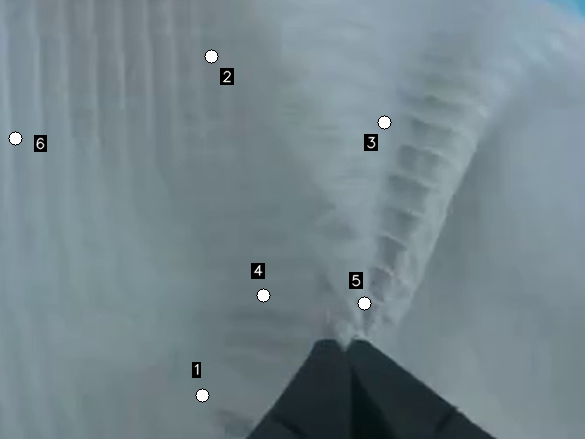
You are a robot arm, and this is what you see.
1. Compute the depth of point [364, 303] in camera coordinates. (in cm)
17.2
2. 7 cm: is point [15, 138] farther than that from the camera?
Yes.
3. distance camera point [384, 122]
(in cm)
18.4
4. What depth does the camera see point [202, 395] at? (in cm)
15.6
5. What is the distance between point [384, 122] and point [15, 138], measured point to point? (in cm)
10.6
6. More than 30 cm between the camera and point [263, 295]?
No.
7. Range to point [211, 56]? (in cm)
17.0
